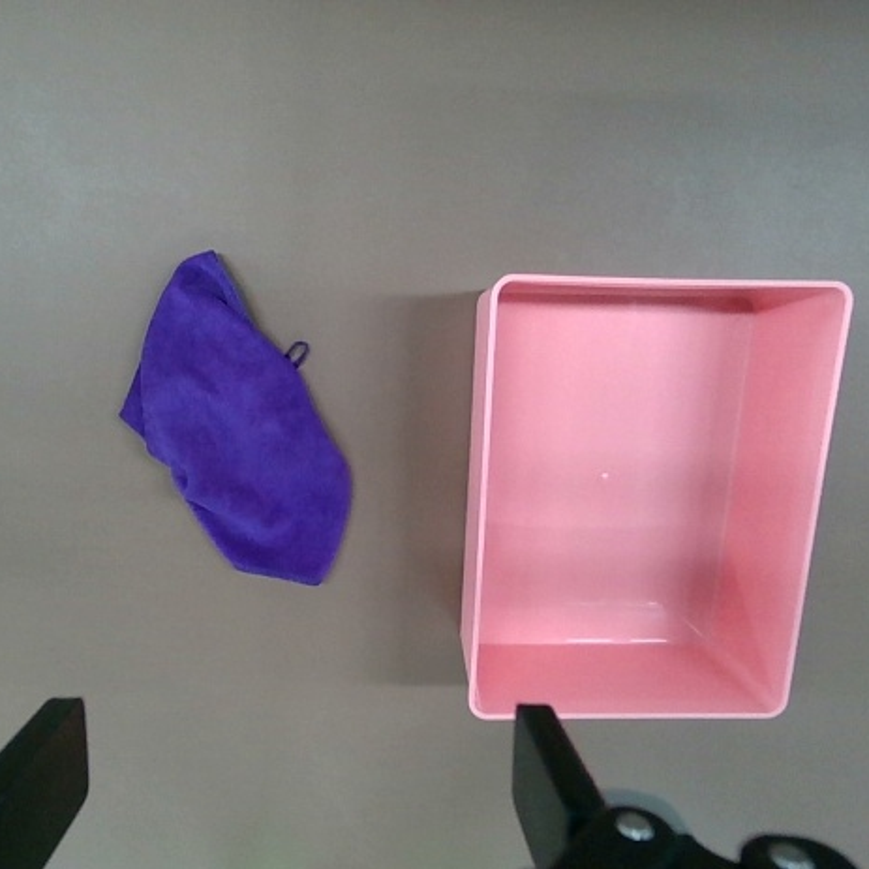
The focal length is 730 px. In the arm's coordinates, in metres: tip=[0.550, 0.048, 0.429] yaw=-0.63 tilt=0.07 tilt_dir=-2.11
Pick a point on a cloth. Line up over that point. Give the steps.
Cloth: at (244, 451)
Where the gripper would land: (333, 426)
Gap right in the image ≈ -0.071 m
Gap up in the image ≈ -0.017 m
Image right, in the arm's axes = (cos(yaw), sin(yaw)) = (cos(-0.63), sin(-0.63)) = (0.808, -0.589)
Image up, in the arm's axes = (-sin(yaw), cos(yaw)) = (0.589, 0.808)
Move = gap right · image right + gap up · image up = -0.071 · (0.808, -0.589) + (-0.017) · (0.589, 0.808) = (-0.067, 0.028) m
Goal = tip + move = (0.550, 0.048) + (-0.067, 0.028) = (0.483, 0.076) m
Distance to move = √((-0.067)² + 0.028²) = 0.073 m
Lined up before the move (within 0.02 m)? 0.073 ≥ 0.02, so no
